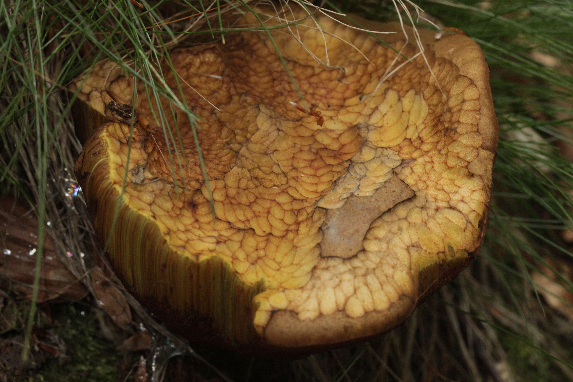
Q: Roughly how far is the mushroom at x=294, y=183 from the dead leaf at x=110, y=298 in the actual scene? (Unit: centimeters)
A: About 8.9 cm.
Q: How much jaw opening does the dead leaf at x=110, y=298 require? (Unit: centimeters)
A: Approximately 1.0 cm.
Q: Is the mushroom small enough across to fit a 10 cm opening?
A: no
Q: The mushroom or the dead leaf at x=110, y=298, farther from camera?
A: The dead leaf is the farther one.
